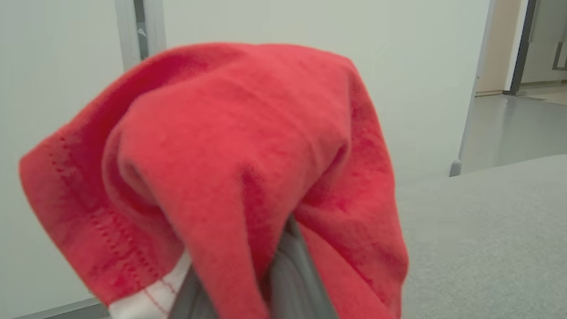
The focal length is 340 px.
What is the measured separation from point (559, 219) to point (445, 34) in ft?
1.893

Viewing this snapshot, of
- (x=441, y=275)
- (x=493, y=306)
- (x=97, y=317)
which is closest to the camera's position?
(x=493, y=306)

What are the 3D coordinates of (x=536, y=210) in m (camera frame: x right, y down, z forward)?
(0.359, 0.072, 0.511)

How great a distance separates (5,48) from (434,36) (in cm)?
93.0

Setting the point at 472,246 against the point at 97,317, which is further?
the point at 97,317

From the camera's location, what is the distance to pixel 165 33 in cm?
59.3

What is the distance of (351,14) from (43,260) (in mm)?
829

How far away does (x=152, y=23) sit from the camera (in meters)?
0.578

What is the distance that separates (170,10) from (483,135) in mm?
2142

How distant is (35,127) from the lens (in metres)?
0.533

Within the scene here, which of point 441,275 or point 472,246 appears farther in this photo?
point 472,246

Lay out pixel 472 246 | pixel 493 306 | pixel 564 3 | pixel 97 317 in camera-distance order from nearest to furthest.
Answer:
pixel 493 306 → pixel 472 246 → pixel 97 317 → pixel 564 3

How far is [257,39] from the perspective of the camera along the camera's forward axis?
2.210 feet

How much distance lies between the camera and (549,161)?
719mm

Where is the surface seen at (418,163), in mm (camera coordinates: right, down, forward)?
(390, 11, 1021)

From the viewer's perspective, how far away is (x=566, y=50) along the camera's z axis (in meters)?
3.495

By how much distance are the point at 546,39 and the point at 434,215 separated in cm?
379.1

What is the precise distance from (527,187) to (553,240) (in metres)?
0.184

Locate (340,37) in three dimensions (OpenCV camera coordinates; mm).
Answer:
(127, -272, 760)

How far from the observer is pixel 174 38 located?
1.968 feet

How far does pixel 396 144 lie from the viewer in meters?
0.951

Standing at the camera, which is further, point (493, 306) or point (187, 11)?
point (187, 11)

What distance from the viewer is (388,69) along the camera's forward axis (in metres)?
0.851
